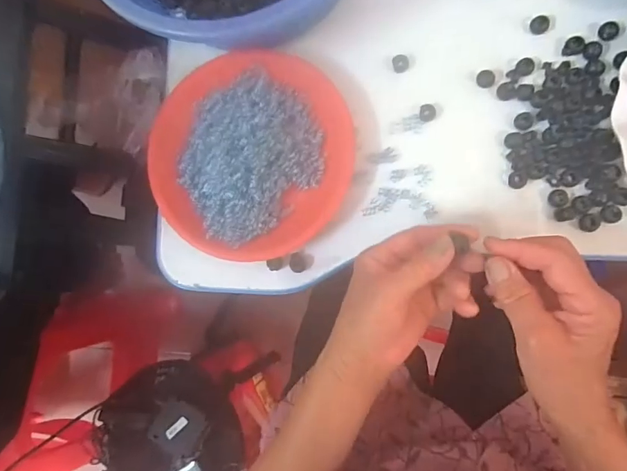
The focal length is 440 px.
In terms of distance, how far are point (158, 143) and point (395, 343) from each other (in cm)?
29.0

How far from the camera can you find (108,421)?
71.8cm

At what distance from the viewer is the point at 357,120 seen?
0.415m

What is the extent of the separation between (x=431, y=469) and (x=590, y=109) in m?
0.341

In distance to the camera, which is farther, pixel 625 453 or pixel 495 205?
pixel 495 205

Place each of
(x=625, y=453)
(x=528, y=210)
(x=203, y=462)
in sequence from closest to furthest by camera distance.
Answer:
(x=625, y=453)
(x=528, y=210)
(x=203, y=462)

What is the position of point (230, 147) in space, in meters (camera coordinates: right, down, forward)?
(-0.075, -0.078, 0.391)

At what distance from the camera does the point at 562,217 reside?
14.92 inches

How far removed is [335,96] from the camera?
1.376ft

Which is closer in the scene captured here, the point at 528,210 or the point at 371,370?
the point at 371,370

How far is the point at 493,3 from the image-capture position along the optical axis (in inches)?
15.82

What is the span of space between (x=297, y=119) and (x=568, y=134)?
0.781ft

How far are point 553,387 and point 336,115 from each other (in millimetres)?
285

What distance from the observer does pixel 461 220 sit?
39.8 centimetres

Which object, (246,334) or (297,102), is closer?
(297,102)

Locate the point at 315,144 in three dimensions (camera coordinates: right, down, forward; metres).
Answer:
(0.002, -0.086, 0.415)

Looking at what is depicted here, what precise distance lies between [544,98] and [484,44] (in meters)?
0.074

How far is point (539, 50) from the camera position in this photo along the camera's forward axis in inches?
15.44

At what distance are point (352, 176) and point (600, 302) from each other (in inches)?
8.74

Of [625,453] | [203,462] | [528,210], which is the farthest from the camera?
[203,462]

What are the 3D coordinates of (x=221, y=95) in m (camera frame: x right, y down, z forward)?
(-0.090, -0.137, 0.426)

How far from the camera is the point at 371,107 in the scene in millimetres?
415

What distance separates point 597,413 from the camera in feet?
0.939
